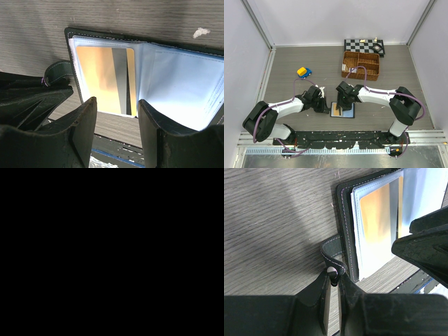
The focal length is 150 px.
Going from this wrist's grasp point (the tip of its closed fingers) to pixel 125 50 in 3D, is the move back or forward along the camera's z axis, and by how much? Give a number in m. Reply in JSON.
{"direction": "back", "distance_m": 0.023}

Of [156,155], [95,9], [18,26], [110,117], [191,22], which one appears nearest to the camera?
[156,155]

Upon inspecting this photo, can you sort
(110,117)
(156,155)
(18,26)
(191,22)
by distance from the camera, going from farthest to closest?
(110,117), (18,26), (191,22), (156,155)

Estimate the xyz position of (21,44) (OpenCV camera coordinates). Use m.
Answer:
(-0.110, -0.048, 0.190)

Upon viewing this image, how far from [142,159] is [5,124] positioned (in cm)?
21.6

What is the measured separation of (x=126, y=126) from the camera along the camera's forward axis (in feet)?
0.708

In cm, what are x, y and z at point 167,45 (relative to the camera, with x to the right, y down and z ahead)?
(4.4, -3.0, 11.7)

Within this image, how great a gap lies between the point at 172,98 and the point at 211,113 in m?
0.037

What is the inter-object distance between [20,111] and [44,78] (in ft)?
0.130

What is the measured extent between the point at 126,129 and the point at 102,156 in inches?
5.39

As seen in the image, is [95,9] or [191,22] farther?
[95,9]

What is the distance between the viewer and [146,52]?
0.122 m

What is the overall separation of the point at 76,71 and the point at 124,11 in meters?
0.079

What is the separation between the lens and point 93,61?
145mm

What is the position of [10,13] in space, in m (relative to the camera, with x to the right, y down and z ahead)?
(-0.106, -0.075, 0.165)

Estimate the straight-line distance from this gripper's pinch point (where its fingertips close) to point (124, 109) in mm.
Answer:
25

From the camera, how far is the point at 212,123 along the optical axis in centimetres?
14.0

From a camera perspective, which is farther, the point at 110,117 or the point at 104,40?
the point at 110,117

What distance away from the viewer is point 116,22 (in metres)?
0.124

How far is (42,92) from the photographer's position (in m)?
0.160

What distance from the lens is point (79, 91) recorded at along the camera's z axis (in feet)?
0.614

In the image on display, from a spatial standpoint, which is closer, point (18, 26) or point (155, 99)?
point (155, 99)

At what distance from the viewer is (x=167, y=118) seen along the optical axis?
0.092 metres

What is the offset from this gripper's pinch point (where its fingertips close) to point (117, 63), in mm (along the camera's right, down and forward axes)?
(0, -36, -13)

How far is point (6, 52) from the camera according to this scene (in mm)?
215

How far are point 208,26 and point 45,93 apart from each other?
15.7 centimetres

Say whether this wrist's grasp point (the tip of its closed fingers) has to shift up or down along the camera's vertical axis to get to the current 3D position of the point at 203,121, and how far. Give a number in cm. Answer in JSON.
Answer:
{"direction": "down", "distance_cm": 1.9}
